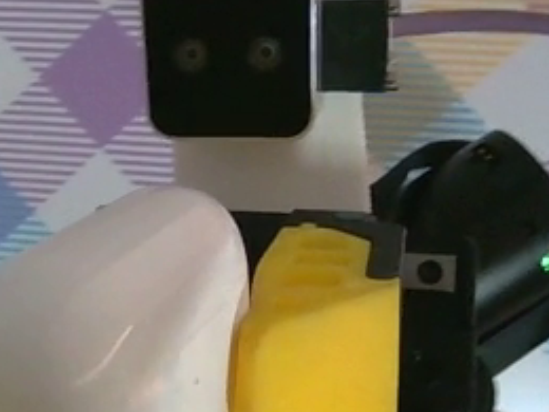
Input: How far from the camera would you say the point at (13, 341) is? Measure in centimeters.
Output: 8.3
Input: Please determine whether the point at (516, 336) is closer to the camera than the point at (305, 400). Yes or no?
Output: No
Input: At what distance from the camera does the point at (210, 3) appear? Measure in centimeters.
Output: 19.4
Input: What's the distance from my viewpoint to the point at (328, 7)? Measure in centimeters.
Output: 20.1
Input: Depth of the point at (345, 216) from the viewer? Measure in centimeters.
Output: 19.3
